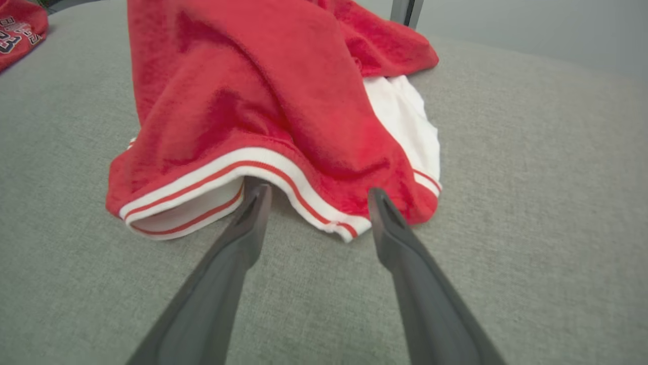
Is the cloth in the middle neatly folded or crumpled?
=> Loosely crumpled
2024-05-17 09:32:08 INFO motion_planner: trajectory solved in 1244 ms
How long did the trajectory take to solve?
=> 1244 ms
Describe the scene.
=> A red garment with white and red striped trim lies in a loose heap, with a white piece of fabric showing at its right side. Two dark gripper fingers reach in from the bottom of the view. Another red item with white and dark markings is partly visible at the top left.
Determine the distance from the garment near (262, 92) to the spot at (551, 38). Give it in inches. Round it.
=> 26 inches.
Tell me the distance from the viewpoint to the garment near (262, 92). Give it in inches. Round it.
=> 4 inches.
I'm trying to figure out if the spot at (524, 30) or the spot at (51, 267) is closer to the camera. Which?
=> The spot at (51, 267).
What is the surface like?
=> Plain and greyish-green
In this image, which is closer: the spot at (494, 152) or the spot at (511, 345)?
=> The spot at (511, 345).
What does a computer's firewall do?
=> Filters network traffic
